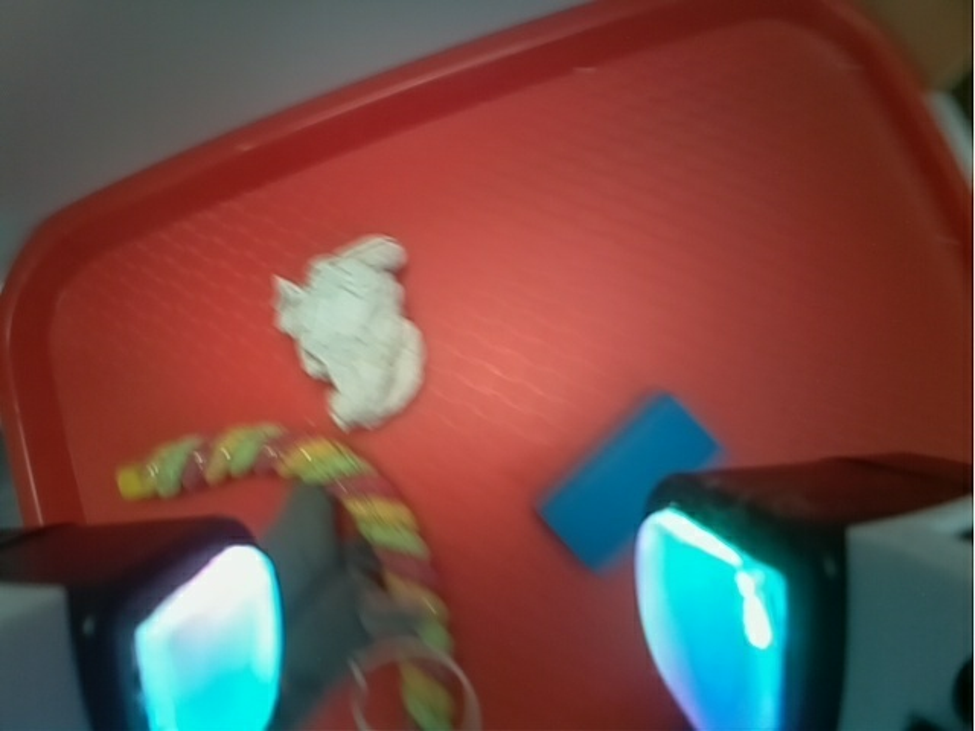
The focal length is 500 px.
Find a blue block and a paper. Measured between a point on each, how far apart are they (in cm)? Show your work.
Blue block: pixel (623, 474), depth ≈ 16.9 cm
Paper: pixel (351, 328), depth ≈ 17.9 cm
Gap in the image plane ≈ 10.7 cm
Depth gap = 17.9 - 16.9 = 1.0 cm
Total distance = √(gap in the image plane² + depth gap²) = √(10.7² + 1.0²) = 10.7 cm
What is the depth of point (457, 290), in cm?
19.1
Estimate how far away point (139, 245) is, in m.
0.202
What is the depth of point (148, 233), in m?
0.202
